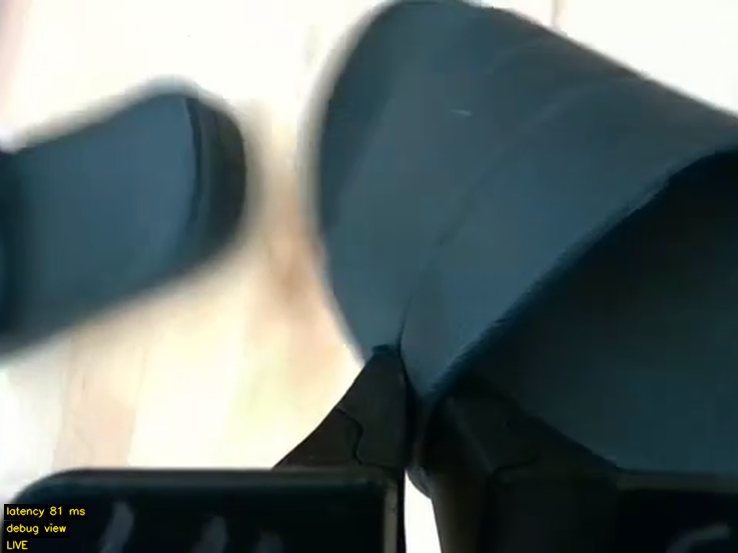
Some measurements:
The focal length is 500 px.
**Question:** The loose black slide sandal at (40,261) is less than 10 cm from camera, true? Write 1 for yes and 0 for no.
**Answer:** 0

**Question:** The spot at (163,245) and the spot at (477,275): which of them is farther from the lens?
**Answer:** The spot at (163,245)

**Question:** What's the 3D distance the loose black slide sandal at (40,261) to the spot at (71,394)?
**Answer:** 6.5 cm

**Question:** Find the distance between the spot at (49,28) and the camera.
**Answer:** 24.2 cm

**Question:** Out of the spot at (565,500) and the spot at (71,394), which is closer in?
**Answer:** The spot at (565,500)

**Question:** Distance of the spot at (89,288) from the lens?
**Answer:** 19.9 cm

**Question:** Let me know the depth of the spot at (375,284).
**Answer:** 10.4 cm

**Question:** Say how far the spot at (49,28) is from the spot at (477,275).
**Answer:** 26.9 cm

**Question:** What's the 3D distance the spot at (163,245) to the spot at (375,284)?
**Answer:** 10.7 cm

